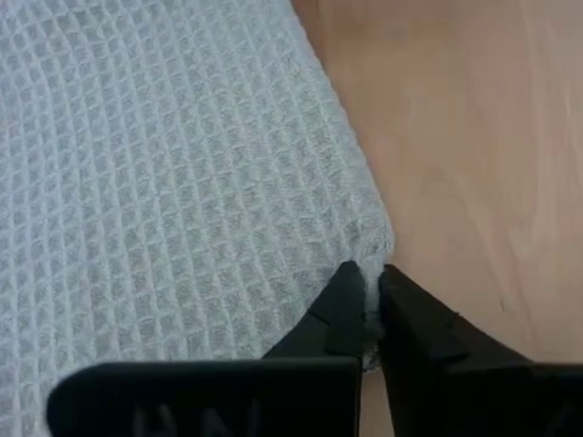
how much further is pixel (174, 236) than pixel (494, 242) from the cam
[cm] Close to 3.5 cm.
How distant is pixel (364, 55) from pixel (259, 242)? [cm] Estimated: 7.2 cm.
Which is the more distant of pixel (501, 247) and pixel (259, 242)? The more distant is pixel (259, 242).
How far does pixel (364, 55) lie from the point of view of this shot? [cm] I'd estimate 13.1 cm.
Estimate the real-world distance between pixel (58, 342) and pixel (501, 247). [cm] It's about 13.8 cm.
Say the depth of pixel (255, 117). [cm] That's 14.1 cm.
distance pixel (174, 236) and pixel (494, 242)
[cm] Just about 9.9 cm.
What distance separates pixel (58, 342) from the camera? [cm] Approximately 13.3 cm.
